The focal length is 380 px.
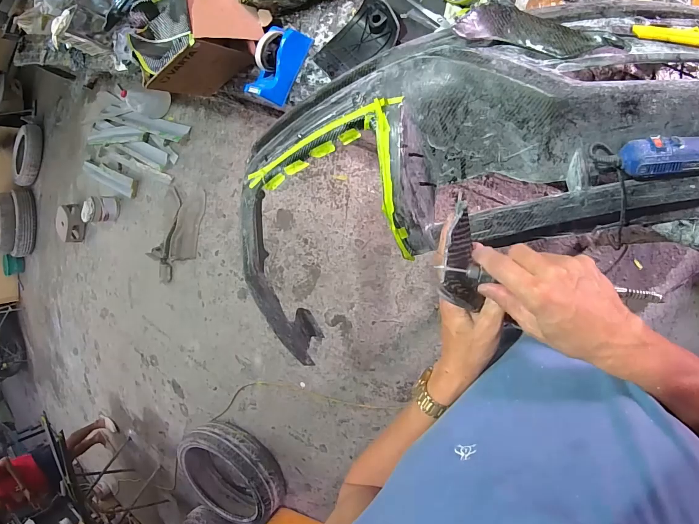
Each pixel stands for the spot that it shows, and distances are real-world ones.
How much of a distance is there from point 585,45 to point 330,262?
4.349 ft

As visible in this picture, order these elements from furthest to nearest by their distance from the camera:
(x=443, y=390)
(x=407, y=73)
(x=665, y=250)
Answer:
(x=665, y=250), (x=407, y=73), (x=443, y=390)

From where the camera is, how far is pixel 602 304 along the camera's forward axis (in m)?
0.245

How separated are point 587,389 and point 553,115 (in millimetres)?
333

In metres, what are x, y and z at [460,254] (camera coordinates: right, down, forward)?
(0.102, -0.007, 0.338)

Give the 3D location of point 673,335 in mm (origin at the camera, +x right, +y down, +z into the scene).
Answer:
(1288, 329, 1083)

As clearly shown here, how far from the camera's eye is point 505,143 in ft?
1.546

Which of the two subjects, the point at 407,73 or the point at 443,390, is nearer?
the point at 443,390

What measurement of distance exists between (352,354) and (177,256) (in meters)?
1.082

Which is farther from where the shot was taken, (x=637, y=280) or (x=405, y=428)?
(x=637, y=280)

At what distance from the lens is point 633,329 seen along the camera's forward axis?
238 millimetres

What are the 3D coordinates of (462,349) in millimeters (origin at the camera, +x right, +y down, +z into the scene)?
(104, 84, 337)

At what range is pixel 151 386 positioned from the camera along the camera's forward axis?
2.299 meters

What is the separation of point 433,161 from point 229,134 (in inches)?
58.58

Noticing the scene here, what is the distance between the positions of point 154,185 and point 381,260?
1509 mm

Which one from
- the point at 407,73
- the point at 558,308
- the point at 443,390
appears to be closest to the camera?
the point at 558,308

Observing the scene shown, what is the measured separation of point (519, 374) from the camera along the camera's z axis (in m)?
0.324

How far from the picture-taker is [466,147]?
1.677 feet

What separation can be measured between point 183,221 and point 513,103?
6.160 ft

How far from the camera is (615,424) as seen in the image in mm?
226

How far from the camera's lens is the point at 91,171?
2332 millimetres

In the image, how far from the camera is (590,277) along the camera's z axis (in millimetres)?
256

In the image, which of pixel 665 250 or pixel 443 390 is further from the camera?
pixel 665 250
